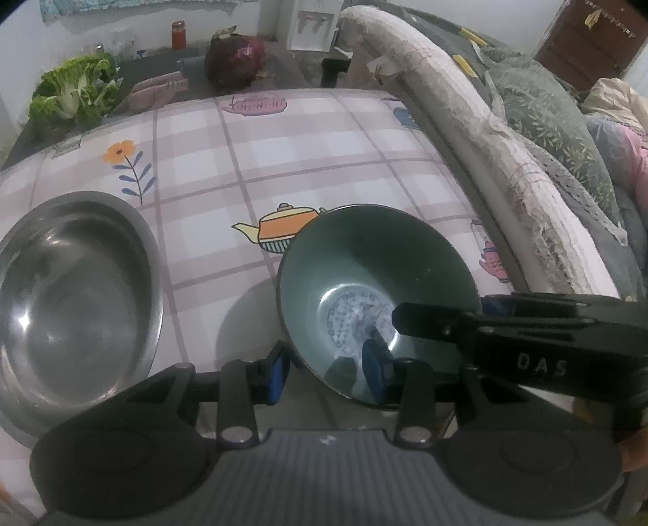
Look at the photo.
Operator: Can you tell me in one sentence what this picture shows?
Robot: A black gripper reaches toward a green bowl on a table with a checked, patterned cover, with a shiny metal bowl to the left, leafy greens and a dark purple round vegetable behind, and piled bedding to the right.
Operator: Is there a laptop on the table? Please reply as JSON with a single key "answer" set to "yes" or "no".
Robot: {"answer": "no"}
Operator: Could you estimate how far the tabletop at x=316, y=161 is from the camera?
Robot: about 270 mm
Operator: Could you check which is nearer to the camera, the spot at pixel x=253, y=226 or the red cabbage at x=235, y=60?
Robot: the spot at pixel x=253, y=226
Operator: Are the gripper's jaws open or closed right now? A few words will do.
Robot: The gripper is open.
